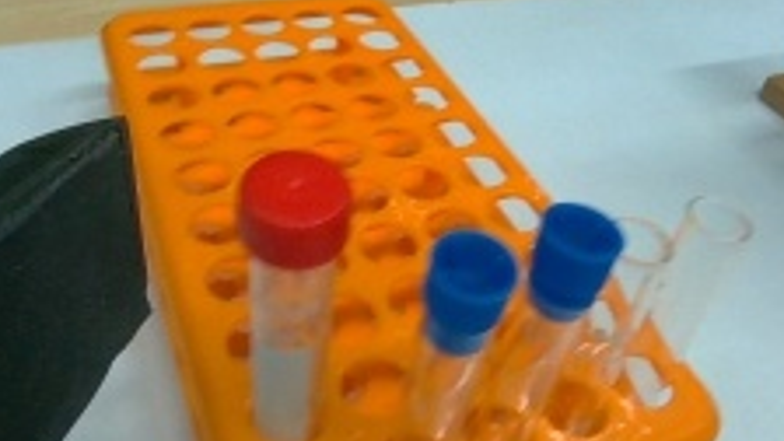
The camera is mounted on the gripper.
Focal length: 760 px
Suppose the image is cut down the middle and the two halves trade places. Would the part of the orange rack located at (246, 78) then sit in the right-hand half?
yes
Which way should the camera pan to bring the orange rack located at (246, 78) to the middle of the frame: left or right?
left
